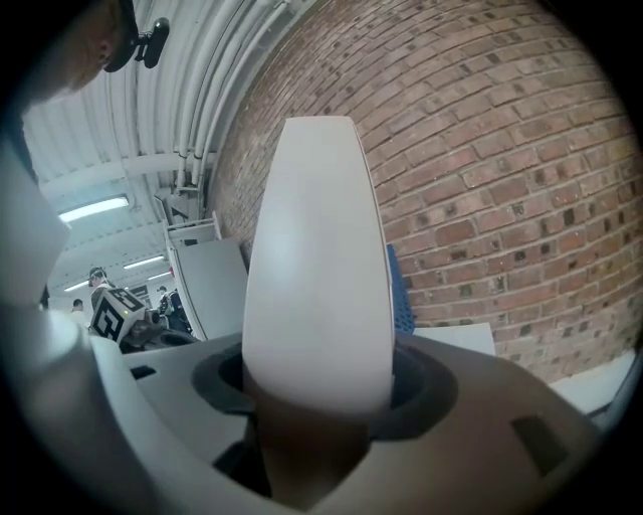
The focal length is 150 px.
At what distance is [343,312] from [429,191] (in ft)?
1.48

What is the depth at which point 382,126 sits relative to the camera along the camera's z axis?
0.37m

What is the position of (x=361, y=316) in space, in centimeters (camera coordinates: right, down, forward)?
(1.7, 2.6, 6.1)

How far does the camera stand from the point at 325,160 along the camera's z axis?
9.3cm

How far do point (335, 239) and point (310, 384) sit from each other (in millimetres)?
66

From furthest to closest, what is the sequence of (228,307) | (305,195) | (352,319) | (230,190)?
(230,190) > (228,307) > (305,195) > (352,319)

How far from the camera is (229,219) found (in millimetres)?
1445

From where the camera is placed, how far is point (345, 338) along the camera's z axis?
0.06 meters

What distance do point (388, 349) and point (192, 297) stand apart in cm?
127.2

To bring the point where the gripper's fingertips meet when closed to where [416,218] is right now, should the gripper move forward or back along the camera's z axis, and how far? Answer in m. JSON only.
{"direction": "forward", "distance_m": 0.284}

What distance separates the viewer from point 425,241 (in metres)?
0.39

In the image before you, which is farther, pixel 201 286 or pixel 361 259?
pixel 201 286

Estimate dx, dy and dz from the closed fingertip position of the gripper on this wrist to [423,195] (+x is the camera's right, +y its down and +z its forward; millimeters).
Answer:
(294, -220, 254)

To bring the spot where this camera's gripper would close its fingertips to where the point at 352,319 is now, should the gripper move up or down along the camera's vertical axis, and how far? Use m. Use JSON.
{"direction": "up", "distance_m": 0.026}

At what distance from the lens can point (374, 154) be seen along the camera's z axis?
0.41 m

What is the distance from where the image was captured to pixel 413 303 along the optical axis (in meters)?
0.45

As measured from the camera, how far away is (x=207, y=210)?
2255 millimetres

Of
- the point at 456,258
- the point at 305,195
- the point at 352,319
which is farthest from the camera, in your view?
the point at 456,258

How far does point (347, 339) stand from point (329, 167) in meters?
0.10

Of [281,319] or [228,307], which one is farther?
[228,307]

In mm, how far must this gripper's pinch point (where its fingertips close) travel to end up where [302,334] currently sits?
51

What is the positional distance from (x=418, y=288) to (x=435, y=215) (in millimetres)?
228

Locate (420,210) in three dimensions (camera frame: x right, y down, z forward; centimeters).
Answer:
(28.3, -12.7, 37.7)

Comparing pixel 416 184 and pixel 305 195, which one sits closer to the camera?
pixel 305 195

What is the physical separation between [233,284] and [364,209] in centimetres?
129.6

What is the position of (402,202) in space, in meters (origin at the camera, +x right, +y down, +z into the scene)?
(0.242, -0.157, 0.405)

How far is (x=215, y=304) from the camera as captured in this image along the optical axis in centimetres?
98.2
